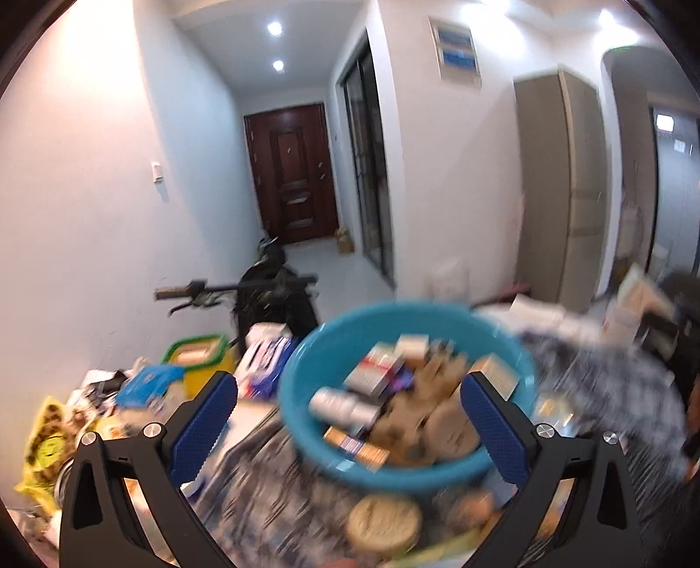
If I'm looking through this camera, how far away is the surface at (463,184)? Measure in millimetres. about 1466 mm
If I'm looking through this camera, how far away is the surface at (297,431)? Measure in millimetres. about 267 mm
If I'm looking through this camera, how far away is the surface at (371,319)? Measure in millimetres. about 483 mm
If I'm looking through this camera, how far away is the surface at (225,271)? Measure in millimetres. about 1879 mm
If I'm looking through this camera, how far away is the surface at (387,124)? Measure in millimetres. about 1414 mm
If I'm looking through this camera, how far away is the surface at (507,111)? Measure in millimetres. about 1281 mm
